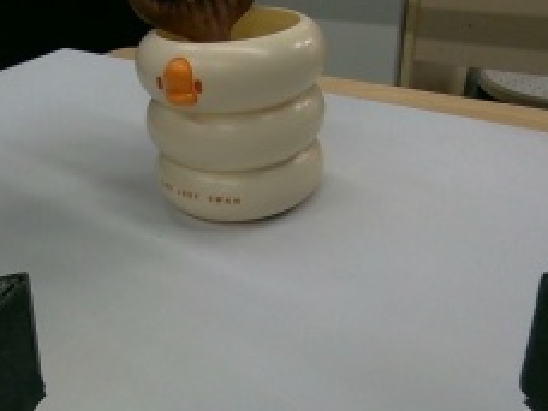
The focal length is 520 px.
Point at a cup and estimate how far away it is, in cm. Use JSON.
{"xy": [236, 116], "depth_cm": 26.3}
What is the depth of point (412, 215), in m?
0.30
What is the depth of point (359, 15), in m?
1.42
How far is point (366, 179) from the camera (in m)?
0.33
